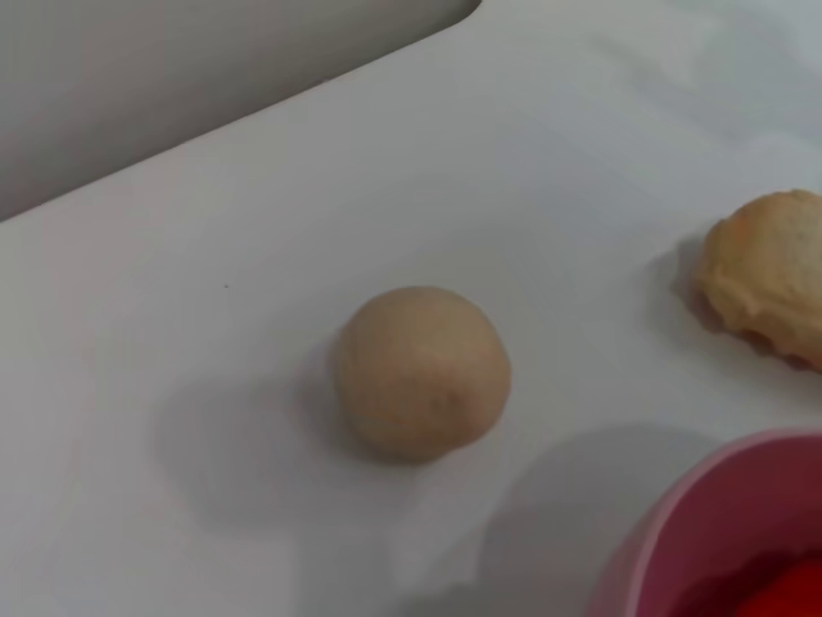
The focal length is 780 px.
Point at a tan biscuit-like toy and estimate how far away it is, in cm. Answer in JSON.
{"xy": [771, 275], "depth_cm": 29.3}
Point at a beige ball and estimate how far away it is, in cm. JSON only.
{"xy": [423, 373], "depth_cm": 24.9}
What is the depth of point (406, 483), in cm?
27.4
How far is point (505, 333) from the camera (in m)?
0.309
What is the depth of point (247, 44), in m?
0.363
